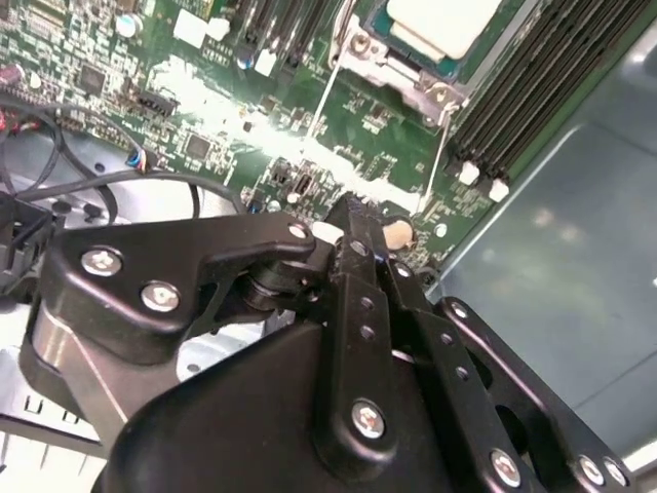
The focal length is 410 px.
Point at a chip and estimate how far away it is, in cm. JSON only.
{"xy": [92, 79], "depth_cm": 20.0}
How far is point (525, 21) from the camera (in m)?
0.185
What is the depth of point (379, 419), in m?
0.063
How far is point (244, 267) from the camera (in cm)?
10.0
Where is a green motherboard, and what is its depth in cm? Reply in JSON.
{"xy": [236, 127], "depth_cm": 21.3}
